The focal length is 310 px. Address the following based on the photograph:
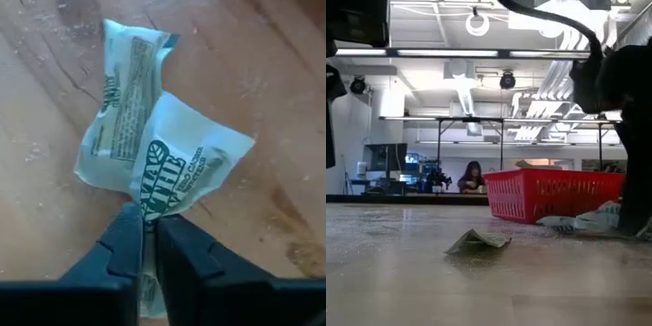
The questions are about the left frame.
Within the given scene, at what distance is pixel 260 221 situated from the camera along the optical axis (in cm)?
11.9

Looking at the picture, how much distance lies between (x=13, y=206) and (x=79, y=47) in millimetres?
70

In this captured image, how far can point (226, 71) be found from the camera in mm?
121

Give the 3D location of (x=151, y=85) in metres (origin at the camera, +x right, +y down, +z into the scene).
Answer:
(-0.005, -0.028, 0.114)

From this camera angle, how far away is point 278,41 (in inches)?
4.81

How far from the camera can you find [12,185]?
0.390ft

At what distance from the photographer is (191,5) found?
123 mm

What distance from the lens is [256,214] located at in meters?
0.119

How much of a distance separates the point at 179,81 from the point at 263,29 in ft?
0.121

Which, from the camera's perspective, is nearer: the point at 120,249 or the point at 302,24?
the point at 120,249

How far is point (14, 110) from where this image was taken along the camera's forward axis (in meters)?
0.121

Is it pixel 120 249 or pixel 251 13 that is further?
pixel 251 13

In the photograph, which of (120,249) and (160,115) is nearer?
(120,249)

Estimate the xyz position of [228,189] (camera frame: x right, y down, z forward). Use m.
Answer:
(0.024, 0.010, 0.119)

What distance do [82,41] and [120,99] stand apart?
0.104 ft

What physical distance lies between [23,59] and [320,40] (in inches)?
4.55

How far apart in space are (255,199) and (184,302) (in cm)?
5.9

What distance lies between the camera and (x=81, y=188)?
0.391ft

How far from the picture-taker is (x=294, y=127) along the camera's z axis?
4.74 inches

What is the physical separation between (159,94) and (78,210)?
55 millimetres

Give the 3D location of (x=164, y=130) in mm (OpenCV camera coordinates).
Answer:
(0, -11, 108)
